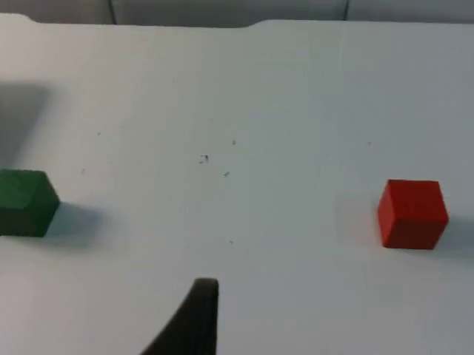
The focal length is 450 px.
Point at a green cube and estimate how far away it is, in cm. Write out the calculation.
Position in the image: (27, 202)
Edges: (30, 170), (30, 236)
Size in pixels = 236 - 170 = 66 px
Actual size ≈ 6.8 cm
Distance from the camera = focal length · actual size / size in pixels = 450 · 6.8 / 66 = 46.4 cm
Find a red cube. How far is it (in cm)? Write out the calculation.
Position in the image: (412, 213)
Edges: (377, 213), (447, 215)
Size in pixels = √((447 - 377)² + (215 - 213)²) = 70 px
Actual size ≈ 7.1 cm
Distance from the camera = focal length · actual size / size in pixels = 450 · 7.1 / 70 = 45.6 cm
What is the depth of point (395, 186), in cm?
43.9
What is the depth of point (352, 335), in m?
0.395
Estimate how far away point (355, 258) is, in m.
0.445
